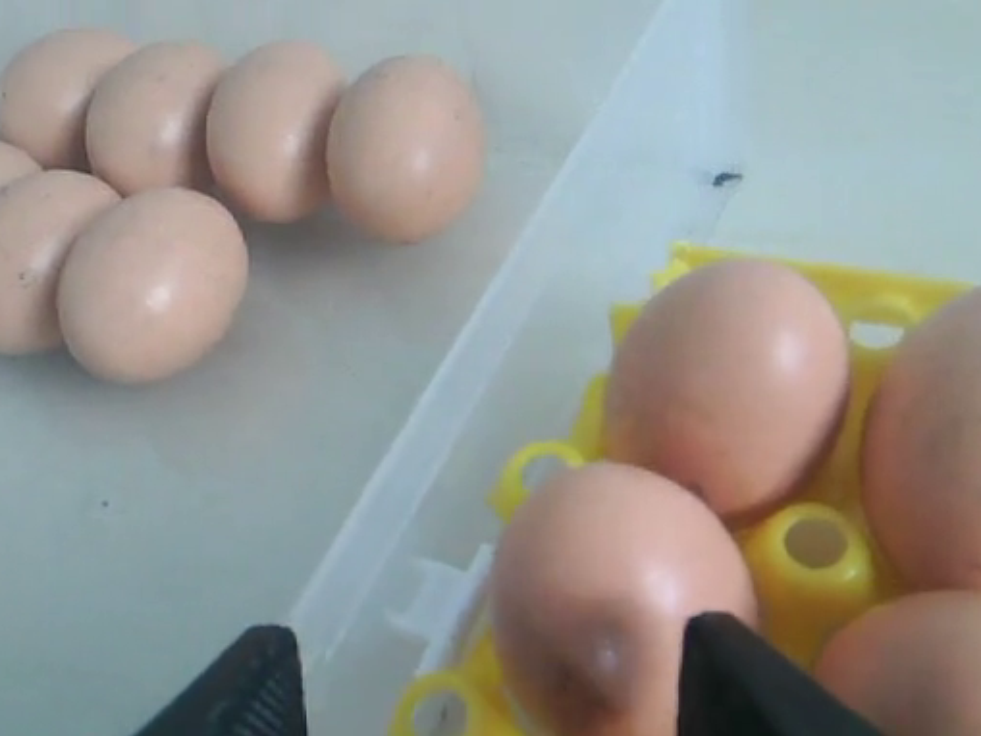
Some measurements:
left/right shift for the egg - Right by 1.8 centimetres.
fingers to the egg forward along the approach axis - 1.7 centimetres.
